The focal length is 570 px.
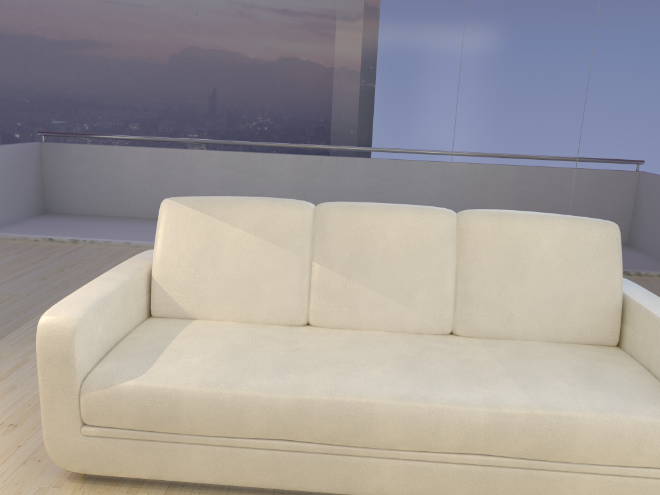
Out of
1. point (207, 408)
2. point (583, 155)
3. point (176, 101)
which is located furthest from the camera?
point (176, 101)

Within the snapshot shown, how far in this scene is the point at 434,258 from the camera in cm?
224

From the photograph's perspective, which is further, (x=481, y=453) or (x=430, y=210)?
(x=430, y=210)

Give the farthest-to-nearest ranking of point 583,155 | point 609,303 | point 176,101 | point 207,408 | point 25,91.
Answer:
point 176,101 → point 25,91 → point 583,155 → point 609,303 → point 207,408

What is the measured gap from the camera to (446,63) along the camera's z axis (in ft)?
14.7

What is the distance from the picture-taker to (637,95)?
4.46 m

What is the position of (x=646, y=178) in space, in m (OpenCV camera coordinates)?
(2.55, -0.55, 4.60)

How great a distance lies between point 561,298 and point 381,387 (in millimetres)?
872

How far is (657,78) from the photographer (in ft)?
14.5

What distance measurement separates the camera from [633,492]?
5.71 feet

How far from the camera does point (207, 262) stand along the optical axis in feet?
7.44

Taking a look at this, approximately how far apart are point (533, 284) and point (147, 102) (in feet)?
26.5

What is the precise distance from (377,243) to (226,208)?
623mm

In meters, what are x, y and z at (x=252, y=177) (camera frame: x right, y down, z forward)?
(-0.79, -0.72, 5.90)

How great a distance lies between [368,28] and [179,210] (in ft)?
9.22

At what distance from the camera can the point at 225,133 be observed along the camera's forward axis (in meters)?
9.89

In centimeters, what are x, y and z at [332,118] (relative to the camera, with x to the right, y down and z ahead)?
(2, -105, 465)

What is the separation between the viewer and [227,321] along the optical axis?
227 cm

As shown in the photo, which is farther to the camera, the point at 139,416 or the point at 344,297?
the point at 344,297

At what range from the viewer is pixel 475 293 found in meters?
2.22

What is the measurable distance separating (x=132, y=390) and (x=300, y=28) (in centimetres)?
962

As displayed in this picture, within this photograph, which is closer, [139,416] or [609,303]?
[139,416]

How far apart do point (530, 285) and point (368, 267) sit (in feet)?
2.06
